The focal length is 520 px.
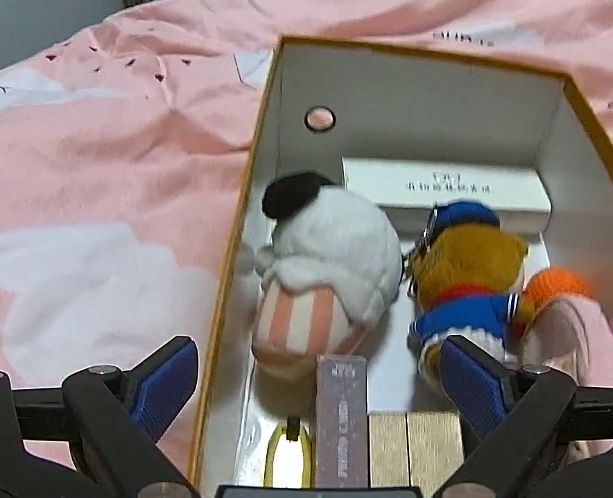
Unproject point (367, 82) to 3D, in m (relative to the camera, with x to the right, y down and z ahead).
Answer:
(0.043, -0.120, 0.359)

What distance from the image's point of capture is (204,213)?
329 mm

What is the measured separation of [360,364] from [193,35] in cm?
49.3

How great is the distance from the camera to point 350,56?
1.125 ft

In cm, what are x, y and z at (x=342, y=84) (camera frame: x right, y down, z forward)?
(2.6, -11.9, 36.1)

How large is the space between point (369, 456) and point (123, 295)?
0.138 m

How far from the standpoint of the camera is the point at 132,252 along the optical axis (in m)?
0.266

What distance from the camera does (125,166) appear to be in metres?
0.347

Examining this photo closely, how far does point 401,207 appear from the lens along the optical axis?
354 mm

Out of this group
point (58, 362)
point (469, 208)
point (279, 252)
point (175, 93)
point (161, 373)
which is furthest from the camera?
point (175, 93)

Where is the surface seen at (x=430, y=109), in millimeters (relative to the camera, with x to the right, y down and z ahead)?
(92, -103, 371)

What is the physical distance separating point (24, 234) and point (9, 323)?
0.061m

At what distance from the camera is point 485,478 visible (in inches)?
2.60

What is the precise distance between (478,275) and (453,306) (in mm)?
25

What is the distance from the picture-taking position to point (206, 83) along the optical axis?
1.554ft

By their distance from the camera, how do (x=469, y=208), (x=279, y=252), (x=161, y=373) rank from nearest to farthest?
(x=161, y=373), (x=279, y=252), (x=469, y=208)

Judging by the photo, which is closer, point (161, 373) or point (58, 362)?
point (161, 373)

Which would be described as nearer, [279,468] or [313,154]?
[279,468]

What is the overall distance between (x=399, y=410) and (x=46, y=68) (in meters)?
0.491

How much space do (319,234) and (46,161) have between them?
0.626ft

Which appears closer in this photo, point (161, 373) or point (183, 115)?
point (161, 373)

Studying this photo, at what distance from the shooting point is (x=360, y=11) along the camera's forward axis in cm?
58.8

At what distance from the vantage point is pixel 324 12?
590mm
